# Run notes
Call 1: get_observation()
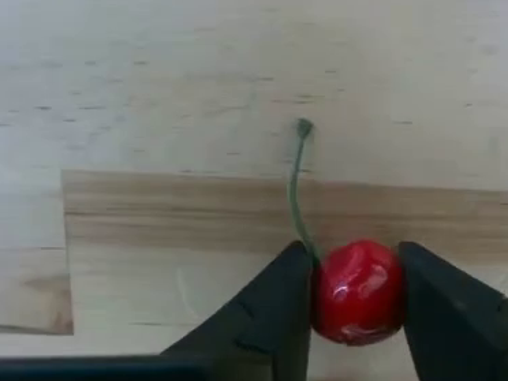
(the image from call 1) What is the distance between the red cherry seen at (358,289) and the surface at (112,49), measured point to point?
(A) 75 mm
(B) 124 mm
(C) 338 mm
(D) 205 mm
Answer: A
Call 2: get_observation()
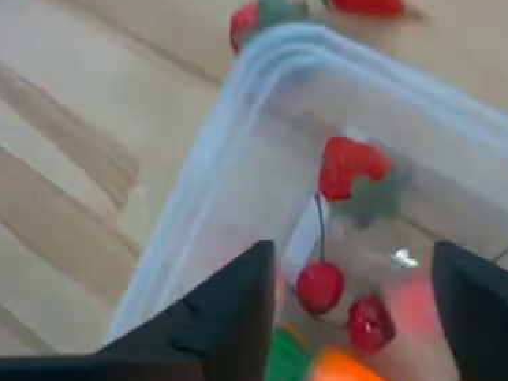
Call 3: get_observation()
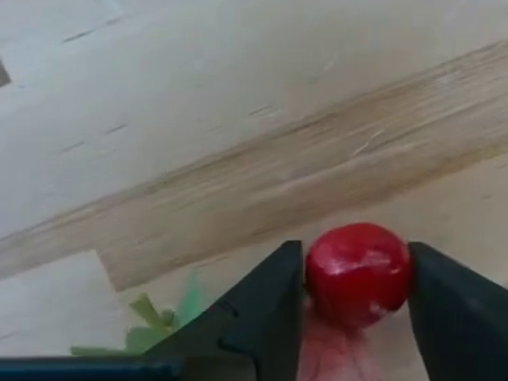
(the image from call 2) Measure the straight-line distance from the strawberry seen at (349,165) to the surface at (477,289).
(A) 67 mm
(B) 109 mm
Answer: B
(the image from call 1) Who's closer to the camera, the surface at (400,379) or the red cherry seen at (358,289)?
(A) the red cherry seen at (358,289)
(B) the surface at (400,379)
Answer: A
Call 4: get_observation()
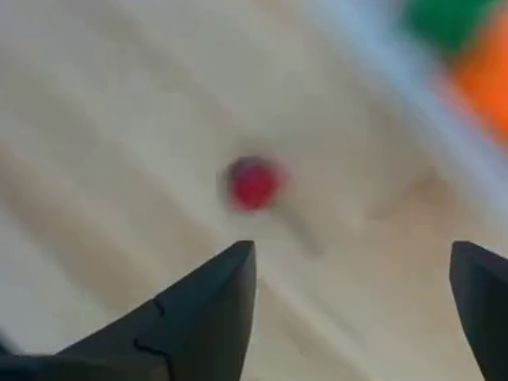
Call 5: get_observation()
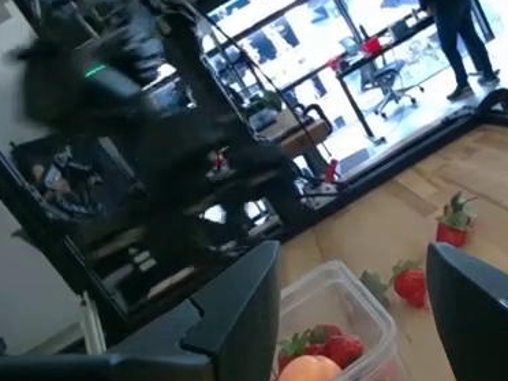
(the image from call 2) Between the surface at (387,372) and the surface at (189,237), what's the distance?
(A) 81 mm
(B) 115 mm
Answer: B
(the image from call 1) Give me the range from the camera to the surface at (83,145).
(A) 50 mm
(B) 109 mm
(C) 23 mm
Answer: B
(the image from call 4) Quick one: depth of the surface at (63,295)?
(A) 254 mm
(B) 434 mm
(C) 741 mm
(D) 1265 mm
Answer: A
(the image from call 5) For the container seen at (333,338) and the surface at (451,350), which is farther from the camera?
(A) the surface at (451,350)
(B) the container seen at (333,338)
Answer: B
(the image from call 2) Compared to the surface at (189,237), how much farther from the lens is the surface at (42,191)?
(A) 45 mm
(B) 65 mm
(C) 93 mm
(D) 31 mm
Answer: C
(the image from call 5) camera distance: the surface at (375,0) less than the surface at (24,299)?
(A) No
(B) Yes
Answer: A
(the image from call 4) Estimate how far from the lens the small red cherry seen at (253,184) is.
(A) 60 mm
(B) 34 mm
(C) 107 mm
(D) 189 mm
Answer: D
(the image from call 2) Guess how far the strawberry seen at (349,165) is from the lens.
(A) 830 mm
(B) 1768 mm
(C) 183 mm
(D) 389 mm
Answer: C
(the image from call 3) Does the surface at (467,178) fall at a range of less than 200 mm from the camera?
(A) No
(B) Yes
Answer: B
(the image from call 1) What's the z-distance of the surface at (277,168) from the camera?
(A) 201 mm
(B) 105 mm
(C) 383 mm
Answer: B
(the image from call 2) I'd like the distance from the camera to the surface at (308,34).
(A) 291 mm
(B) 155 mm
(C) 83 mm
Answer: B
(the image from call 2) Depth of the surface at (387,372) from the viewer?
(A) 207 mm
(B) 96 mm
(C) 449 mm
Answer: A
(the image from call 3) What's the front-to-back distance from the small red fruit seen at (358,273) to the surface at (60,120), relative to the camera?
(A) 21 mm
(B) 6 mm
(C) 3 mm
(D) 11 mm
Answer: A
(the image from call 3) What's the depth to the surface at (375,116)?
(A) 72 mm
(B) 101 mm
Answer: B
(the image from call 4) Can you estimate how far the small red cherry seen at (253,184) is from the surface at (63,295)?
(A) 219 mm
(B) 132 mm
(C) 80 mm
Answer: B
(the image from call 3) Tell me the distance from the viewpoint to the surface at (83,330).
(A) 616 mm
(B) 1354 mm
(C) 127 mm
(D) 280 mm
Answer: C
